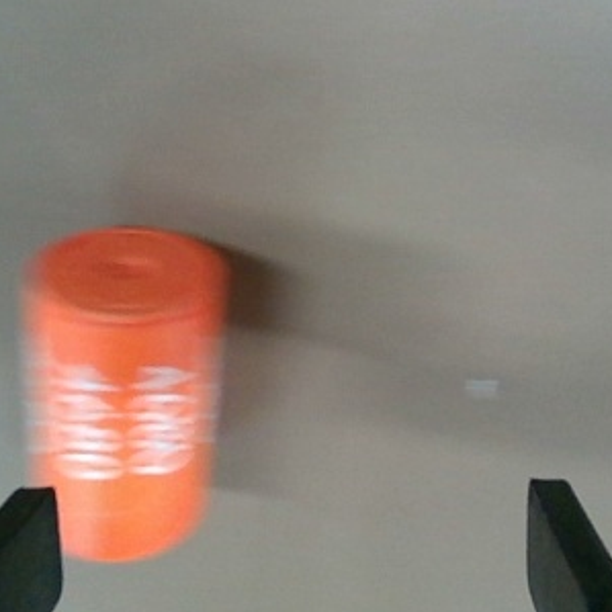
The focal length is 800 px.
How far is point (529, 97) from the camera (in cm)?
19.7
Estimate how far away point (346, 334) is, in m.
0.23
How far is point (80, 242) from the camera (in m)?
0.21
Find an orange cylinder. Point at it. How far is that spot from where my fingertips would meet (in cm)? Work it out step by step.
Where the fingertips would meet: at (298, 501), depth ≈ 16.4 cm
Orange cylinder: at (121, 299), depth ≈ 19.2 cm
Forward = object depth - fingertip depth = 19.2 - 16.4 = 2.8 cm
Right of the fingertips ≈ -4.4 cm
Down from the fingertips ≈ -3.8 cm
Distance = √(forward² + right² + down²) = √(2.8² + (-4.4)² + (-3.8)²) = 6.5 cm
